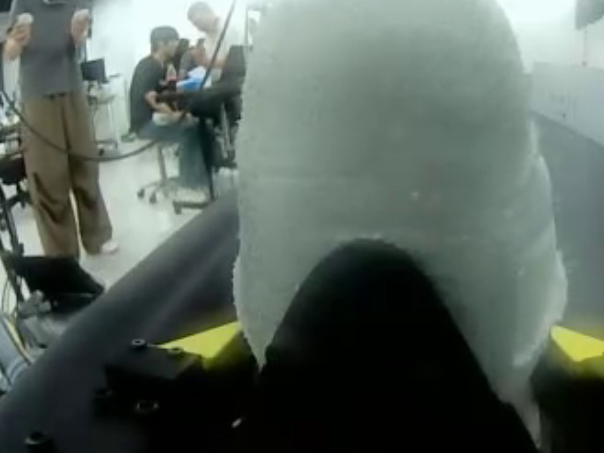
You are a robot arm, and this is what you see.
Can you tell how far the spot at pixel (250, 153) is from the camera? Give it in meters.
0.079
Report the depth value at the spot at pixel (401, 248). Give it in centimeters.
7.1
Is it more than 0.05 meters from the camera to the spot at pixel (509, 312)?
Yes
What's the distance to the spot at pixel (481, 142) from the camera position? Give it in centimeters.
6.4
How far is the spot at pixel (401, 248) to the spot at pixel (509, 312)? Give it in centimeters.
3.2
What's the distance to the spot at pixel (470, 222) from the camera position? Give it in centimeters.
6.9
